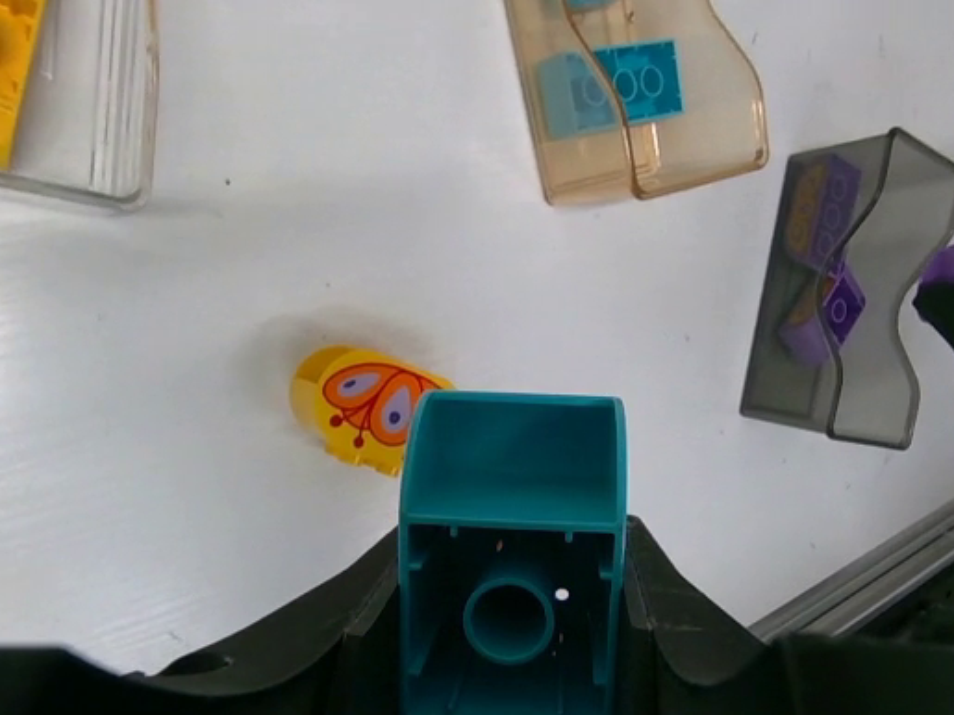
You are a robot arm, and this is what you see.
Q1. What would a ruler say the purple block at <819, 212> is, lengthwise? A rough figure will do.
A1. roughly 60 mm

Q2. distance camera the purple block at <819, 212>
A rough figure will do.
A2. roughly 396 mm

